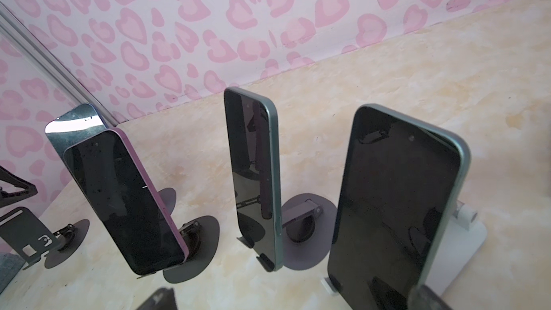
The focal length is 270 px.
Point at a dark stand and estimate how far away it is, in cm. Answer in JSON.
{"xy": [18, 226], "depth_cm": 41.1}
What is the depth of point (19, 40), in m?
0.66
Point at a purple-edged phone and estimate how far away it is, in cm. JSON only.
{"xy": [103, 163], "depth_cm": 26.2}
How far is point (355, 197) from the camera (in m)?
0.19
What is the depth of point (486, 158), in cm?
26.4
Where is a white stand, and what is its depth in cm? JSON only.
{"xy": [464, 235], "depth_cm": 22.1}
